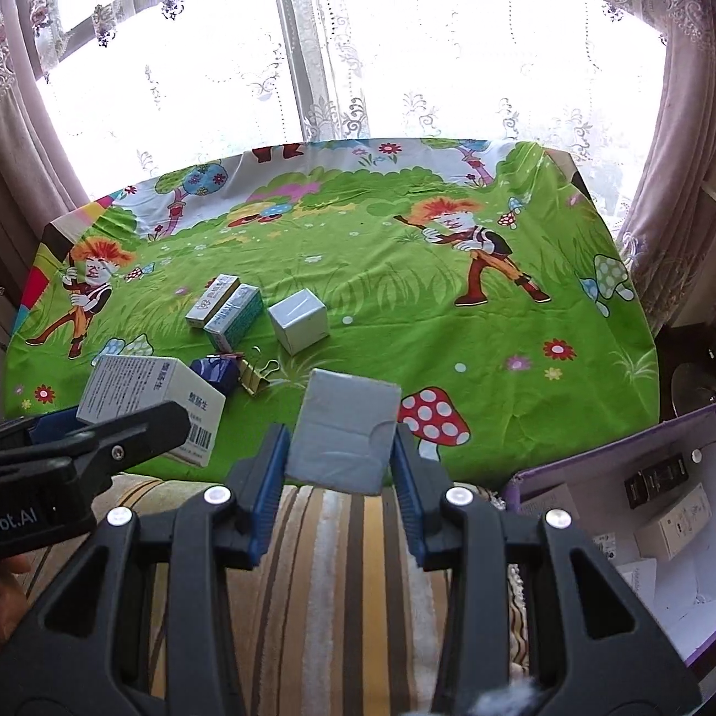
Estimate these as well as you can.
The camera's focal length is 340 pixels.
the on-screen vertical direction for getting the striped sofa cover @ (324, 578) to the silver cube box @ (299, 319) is up
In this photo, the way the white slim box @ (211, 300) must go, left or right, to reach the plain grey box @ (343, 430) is right.
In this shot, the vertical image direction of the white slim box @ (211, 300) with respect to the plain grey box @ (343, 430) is up.
